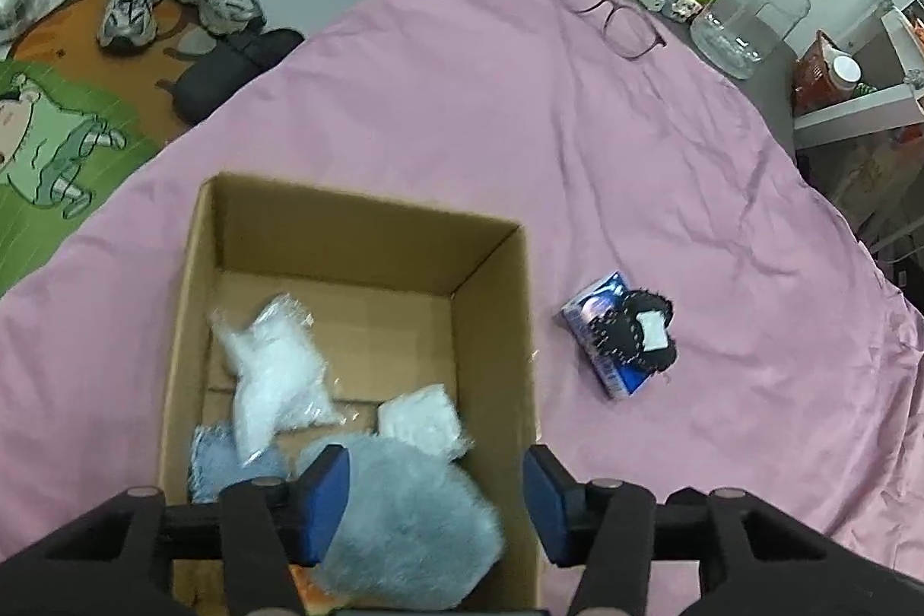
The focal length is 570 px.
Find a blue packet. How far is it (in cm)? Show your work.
Position in the image: (597, 309)
Edges: (599, 282), (654, 374)
Apparent size = √((654 − 599)² + (374 − 282)²) = 107 px
Physical size ≈ 7.3 cm
Depth = focal length × physical size ÷ apparent size = 570 × 7.3 ÷ 107 = 38.9 cm
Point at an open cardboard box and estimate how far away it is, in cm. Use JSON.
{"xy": [498, 332], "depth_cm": 28.9}
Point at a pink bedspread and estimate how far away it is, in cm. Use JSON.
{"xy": [483, 104], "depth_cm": 43.2}
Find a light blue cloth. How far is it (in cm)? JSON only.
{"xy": [220, 462], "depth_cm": 24.6}
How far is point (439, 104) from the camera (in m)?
0.417
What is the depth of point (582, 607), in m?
0.063
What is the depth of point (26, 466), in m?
0.229
